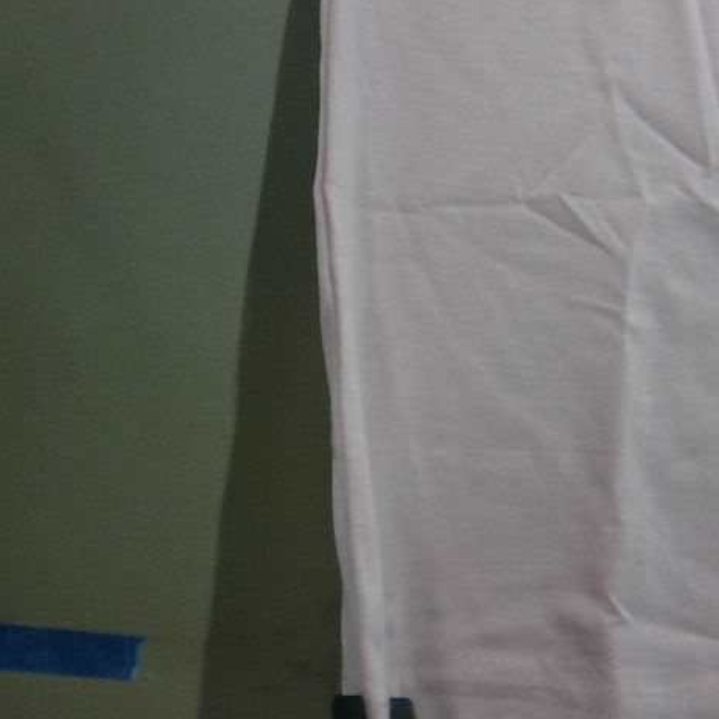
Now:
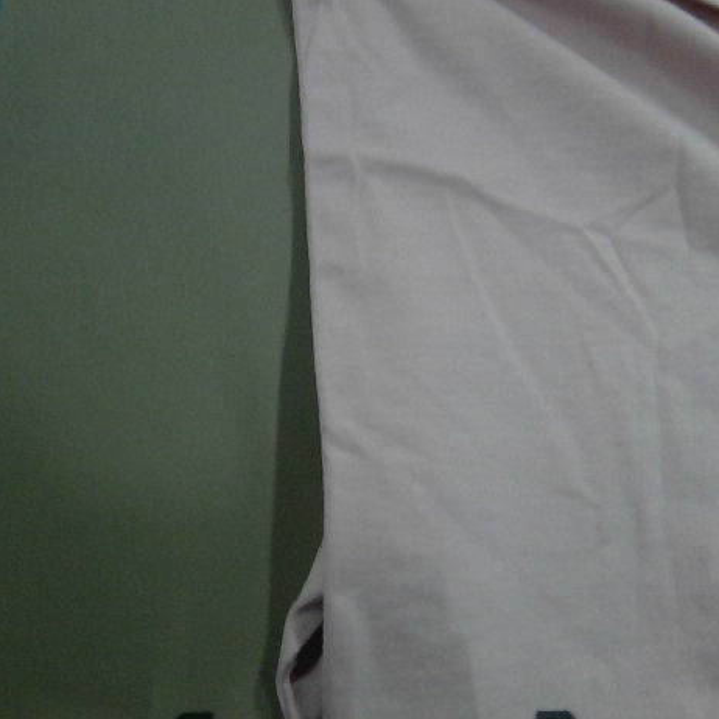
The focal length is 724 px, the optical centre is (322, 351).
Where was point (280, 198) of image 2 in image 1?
out of view
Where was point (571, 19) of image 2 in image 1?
out of view
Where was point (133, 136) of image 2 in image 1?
out of view
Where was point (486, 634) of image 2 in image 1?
[468, 11]
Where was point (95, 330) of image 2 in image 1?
out of view
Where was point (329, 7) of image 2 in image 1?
out of view
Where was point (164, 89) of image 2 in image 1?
out of view
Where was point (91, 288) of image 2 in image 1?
out of view
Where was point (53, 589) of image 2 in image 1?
out of view
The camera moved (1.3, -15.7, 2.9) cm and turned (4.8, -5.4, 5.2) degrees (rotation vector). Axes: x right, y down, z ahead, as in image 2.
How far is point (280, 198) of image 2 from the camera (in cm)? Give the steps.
In image 1: out of view, so can't triangulate
Estimated depth ≈ 20.1 cm
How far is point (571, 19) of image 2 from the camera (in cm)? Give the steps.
In image 1: out of view, so can't triangulate
Estimated depth ≈ 22.3 cm
